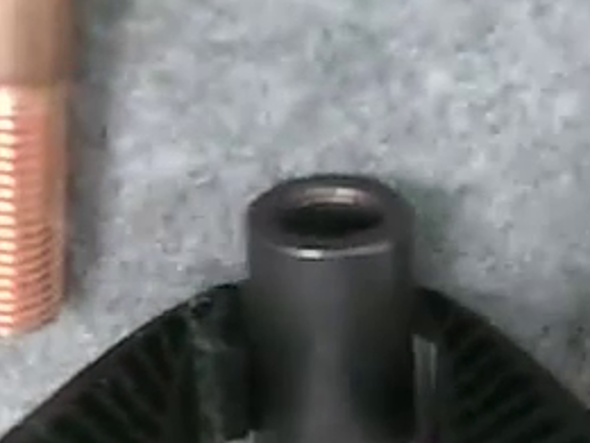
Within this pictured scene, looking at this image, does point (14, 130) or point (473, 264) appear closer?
point (14, 130)

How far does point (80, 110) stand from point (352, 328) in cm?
3.7

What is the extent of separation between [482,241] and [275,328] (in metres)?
0.03

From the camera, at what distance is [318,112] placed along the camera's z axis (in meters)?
0.11

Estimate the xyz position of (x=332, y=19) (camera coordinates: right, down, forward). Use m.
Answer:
(0.004, -0.021, 0.107)

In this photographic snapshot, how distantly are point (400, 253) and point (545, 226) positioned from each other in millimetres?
26

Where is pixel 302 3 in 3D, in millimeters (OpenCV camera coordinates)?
(1, -23, 106)

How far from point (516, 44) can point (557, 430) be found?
0.134 ft

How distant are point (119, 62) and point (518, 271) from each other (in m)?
0.05

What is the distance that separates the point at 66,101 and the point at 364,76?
3.1 centimetres

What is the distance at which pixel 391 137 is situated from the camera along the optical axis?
113 mm

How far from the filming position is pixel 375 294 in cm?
10.1

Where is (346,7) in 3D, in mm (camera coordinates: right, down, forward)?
(5, -23, 106)

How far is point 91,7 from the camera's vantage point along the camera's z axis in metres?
0.10

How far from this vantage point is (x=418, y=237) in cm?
11.9

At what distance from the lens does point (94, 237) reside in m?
0.12

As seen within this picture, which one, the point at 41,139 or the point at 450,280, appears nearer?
the point at 41,139

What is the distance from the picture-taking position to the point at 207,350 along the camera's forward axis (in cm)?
10.9

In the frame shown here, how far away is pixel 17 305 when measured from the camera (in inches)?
4.37

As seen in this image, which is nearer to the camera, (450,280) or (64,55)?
(64,55)

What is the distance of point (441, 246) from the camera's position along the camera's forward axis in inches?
4.71
